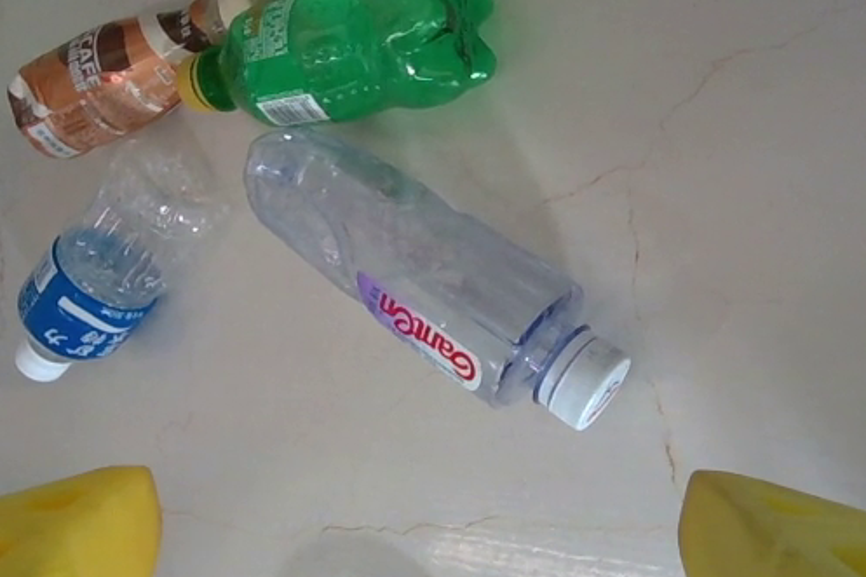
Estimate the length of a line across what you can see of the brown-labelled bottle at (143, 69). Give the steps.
True size ≈ 5.3 cm
Edge pixels: (121, 19), (163, 115)
Apparent size = √((163 − 121)² + (115 − 19)²) = 105 px
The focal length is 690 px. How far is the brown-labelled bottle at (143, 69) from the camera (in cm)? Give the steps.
Distance from the camera = focal length × true size / apparent size = 690 × 5.3 / 105 = 34.8 cm
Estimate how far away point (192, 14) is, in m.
0.35
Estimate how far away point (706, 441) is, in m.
0.24
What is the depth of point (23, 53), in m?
0.50
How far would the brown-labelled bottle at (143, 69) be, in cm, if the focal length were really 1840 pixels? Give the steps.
Distance from the camera = focal length × true size / apparent size = 1840 × 5.3 / 105 = 92.9 cm
